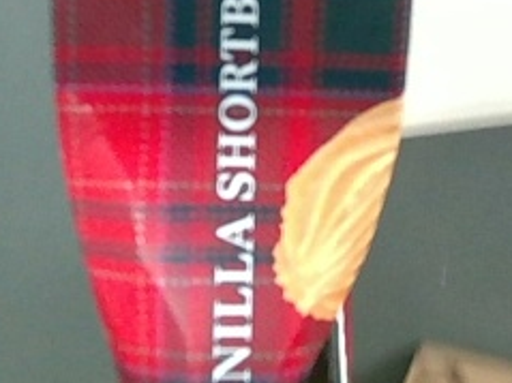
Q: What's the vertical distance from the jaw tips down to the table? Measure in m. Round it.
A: About 0.28 metres
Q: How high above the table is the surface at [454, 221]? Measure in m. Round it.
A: About 0.00 metres
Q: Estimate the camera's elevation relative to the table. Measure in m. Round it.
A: About 0.42 metres
